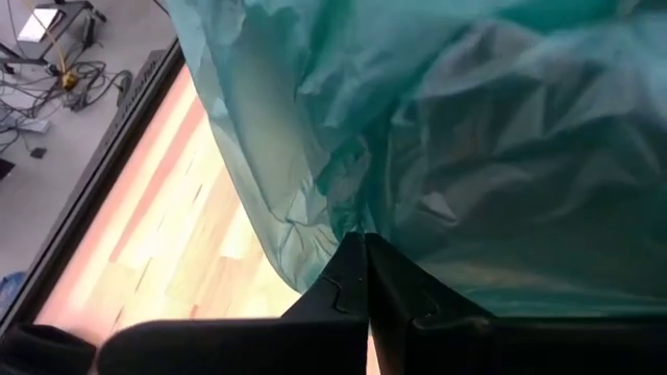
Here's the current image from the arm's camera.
Query: Pixel (x=393, y=289) or pixel (x=21, y=227): which one is nearer the camera?
Result: Pixel (x=393, y=289).
Query: what's the real distance pixel (x=170, y=108) to pixel (x=393, y=289)
Round it. Don't use digits.
Result: Forty-five centimetres.
Query: Could you check if pixel (x=75, y=303) is closer to the camera than 10 centimetres? Return a boolean.
Result: False
Query: How far is pixel (x=110, y=249) from where the picture was taken? Round it. Don't use digits.
Result: Thirty-six centimetres.
Query: What's the range from the camera to pixel (x=379, y=339)? Round it. Don't use digits.
Result: Eight centimetres.
